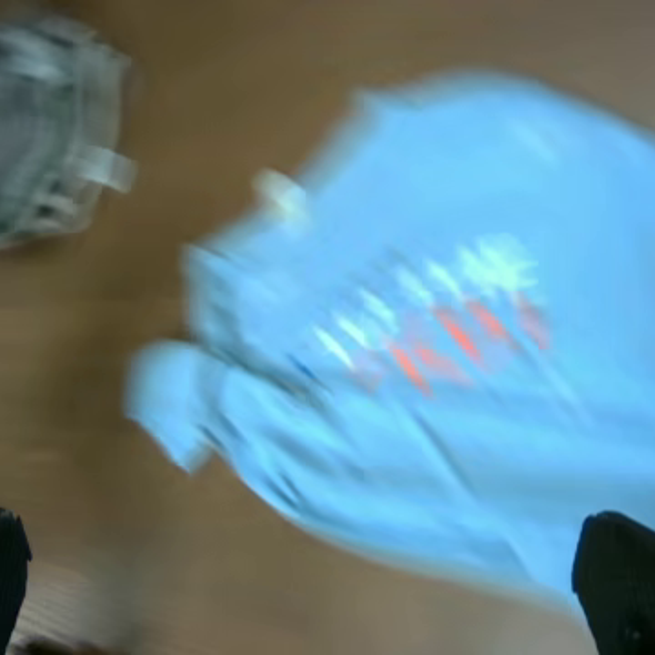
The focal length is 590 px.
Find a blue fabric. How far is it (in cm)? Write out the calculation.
Location: (646, 381)
Edge pixels: (493, 583), (599, 111)
Span in pixels = sqrt((599 - 493)^2 + (583 - 111)^2) = 484 px
True span ≈ 33.2 cm
Depth = focal length * true span / span in pixels = 590 * 33.2 / 484 = 40.5 cm
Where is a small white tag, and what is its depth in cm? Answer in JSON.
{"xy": [110, 170], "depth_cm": 64.4}
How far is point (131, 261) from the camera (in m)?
0.612
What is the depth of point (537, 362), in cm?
40.4
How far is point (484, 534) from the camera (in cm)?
41.0
